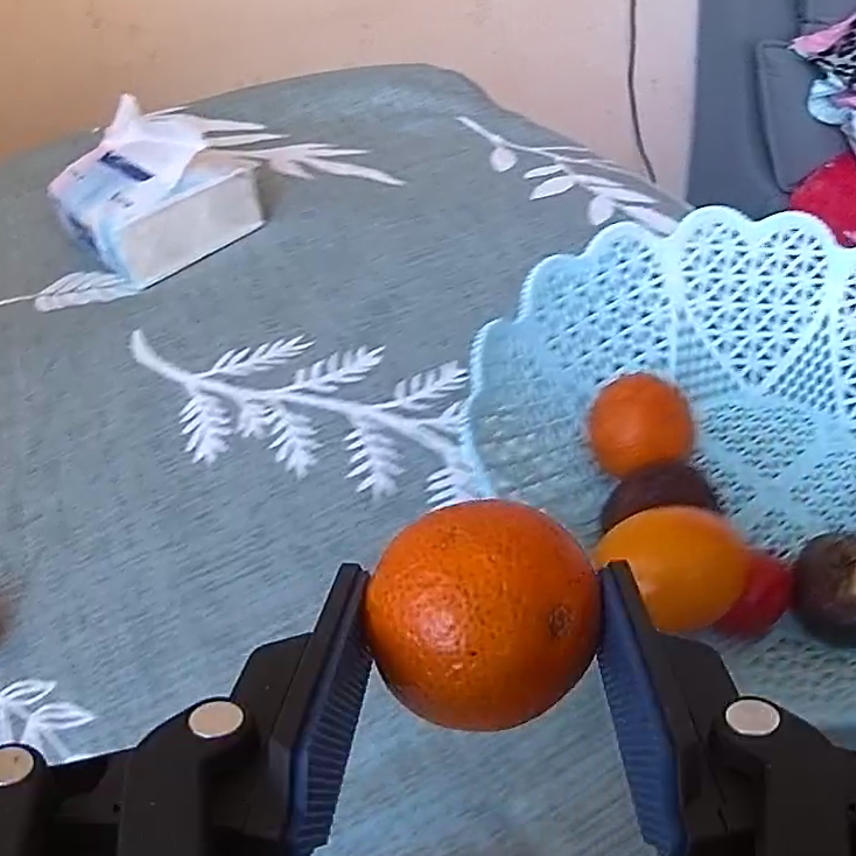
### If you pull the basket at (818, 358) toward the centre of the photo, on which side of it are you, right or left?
left

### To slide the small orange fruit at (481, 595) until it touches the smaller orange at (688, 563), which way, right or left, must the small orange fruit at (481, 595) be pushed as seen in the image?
right

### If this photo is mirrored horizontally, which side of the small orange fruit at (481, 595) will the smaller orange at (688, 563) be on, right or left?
left

